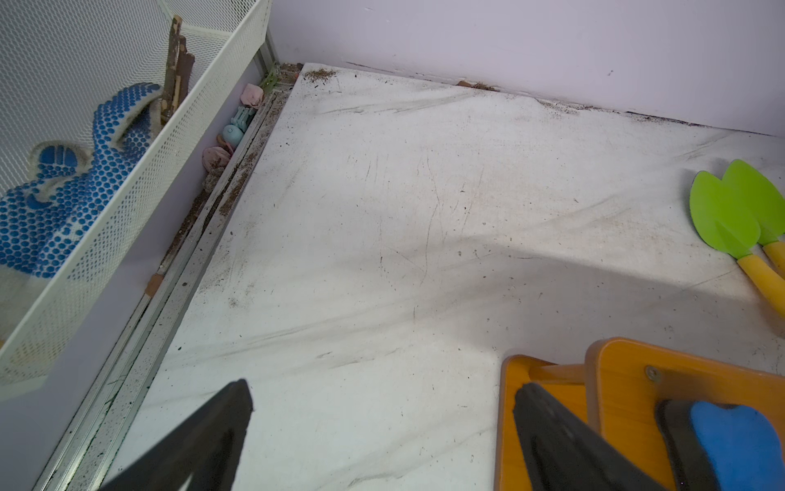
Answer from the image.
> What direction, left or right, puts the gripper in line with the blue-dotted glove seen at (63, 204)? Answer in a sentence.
To center on the blue-dotted glove seen at (63, 204), the arm must translate left.
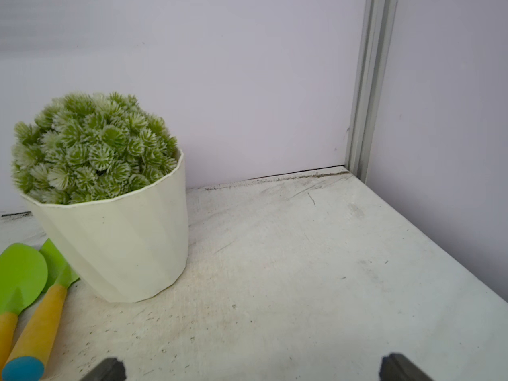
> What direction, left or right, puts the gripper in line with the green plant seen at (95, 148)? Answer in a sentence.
To center on the green plant seen at (95, 148), the arm must translate left.
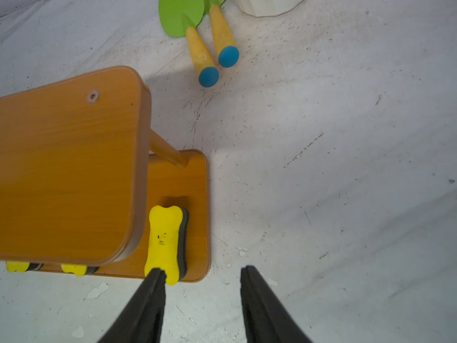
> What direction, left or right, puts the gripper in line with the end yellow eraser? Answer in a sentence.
To center on the end yellow eraser, the arm must translate left.
